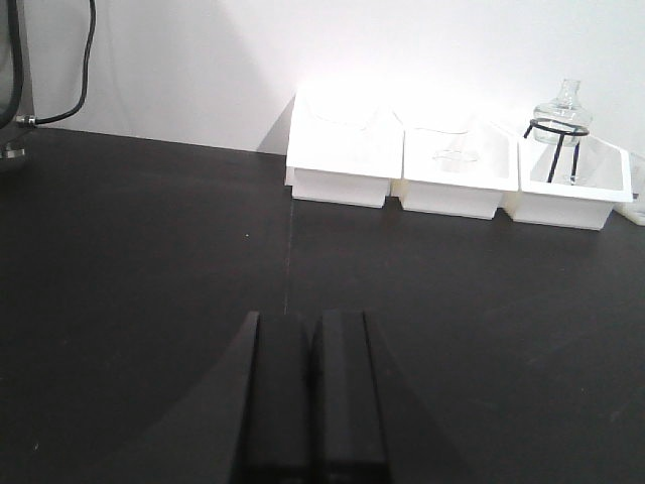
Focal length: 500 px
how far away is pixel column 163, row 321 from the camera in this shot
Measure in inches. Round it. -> 16
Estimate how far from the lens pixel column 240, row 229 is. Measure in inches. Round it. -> 23
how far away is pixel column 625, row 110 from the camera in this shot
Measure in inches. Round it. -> 34
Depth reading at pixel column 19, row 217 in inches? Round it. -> 22
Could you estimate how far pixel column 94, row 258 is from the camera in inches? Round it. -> 19
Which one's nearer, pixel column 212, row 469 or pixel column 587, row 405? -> pixel column 212, row 469
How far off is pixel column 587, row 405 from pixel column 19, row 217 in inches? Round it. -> 22
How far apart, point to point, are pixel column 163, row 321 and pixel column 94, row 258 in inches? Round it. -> 5
